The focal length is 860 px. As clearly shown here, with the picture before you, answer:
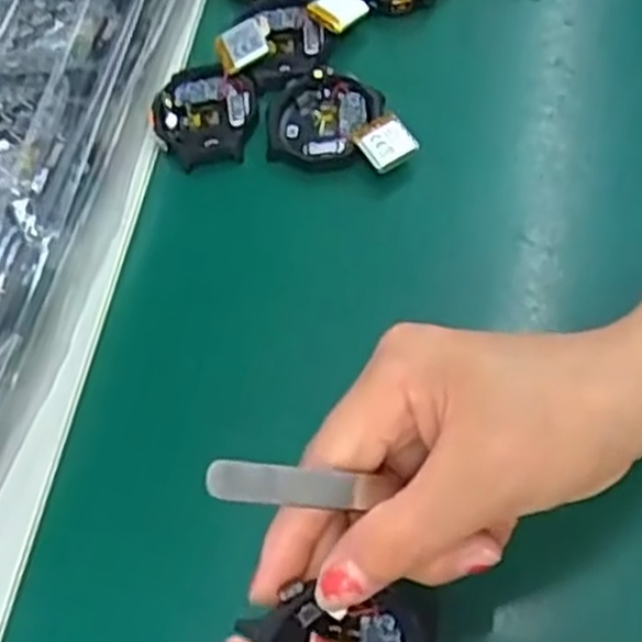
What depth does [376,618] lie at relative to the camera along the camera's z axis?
240mm

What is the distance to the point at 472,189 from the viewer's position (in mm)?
366

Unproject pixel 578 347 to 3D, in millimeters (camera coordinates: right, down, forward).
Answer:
(74, 8, 241)

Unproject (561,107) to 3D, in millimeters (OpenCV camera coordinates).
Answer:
(109, -97, 387)

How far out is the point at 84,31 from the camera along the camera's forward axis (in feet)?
1.288

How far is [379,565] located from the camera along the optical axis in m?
0.224

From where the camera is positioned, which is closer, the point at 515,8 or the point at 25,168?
the point at 25,168

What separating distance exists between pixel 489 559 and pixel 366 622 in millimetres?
39

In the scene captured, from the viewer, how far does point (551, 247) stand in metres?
0.354

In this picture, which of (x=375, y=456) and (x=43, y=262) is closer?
(x=375, y=456)

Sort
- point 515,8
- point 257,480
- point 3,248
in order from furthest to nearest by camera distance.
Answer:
point 515,8
point 3,248
point 257,480

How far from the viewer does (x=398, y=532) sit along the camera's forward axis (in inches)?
8.77

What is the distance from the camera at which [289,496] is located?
0.720 ft

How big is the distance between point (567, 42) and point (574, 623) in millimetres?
263

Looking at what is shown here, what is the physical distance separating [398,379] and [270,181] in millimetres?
185

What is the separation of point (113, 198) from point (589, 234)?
0.213 meters

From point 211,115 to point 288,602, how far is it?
0.834 feet

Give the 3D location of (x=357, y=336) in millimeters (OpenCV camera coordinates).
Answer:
(16, 7, 365)

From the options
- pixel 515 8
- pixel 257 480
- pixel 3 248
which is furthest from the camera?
pixel 515 8

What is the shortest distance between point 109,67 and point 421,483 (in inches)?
10.51

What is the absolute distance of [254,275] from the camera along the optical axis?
394mm

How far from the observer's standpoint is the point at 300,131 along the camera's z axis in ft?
1.319

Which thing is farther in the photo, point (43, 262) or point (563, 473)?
point (43, 262)
